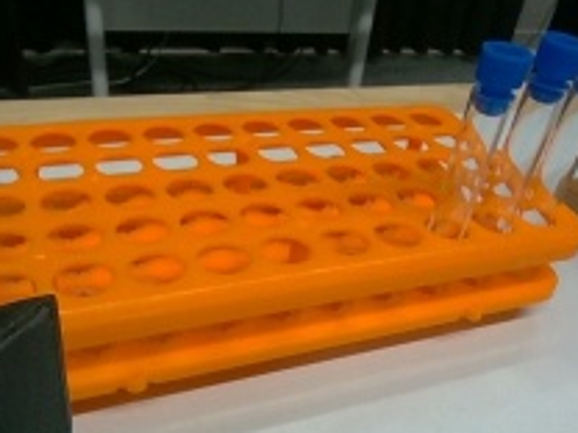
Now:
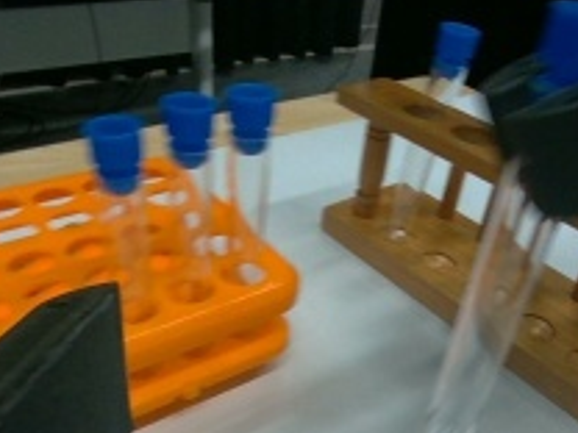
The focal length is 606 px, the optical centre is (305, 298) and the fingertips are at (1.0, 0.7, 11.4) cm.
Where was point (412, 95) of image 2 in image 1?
out of view
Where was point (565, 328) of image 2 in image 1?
out of view
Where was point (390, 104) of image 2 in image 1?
out of view
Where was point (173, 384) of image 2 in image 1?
[456, 305]
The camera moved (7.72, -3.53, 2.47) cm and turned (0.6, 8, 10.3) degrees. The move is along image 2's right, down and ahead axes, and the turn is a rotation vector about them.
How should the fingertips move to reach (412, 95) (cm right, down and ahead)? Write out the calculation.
In image 1: out of view, so can't triangulate
Depth by eye ≈ 30.4 cm
Right of the camera = (x - centre x) × depth / focal length = (412 - 305) × 30.4 / 606 = 5.4 cm
Down from the camera = (y - centre y) × depth / focal length = (95 - 298) × 30.4 / 606 = -10.2 cm
Offset = (right, down, depth) - fingertips = (5.4, -10.2, 30.4) - (1.0, 0.7, 11.4) = (4.4, -10.9, 19.0) cm
Would the fingertips close on that exact spot? no
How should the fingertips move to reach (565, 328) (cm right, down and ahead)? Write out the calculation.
In image 1: out of view, so can't triangulate
Depth by eye ≈ 27.8 cm
Right of the camera = (x - centre x) × depth / focal length = (565 - 305) × 27.8 / 606 = 11.9 cm
Down from the camera = (y - centre y) × depth / focal length = (328 - 298) × 27.8 / 606 = 1.4 cm
Offset = (right, down, depth) - fingertips = (11.9, 1.4, 27.8) - (1.0, 0.7, 11.4) = (10.9, 0.7, 16.4) cm
Would the fingertips close on that exact spot? no
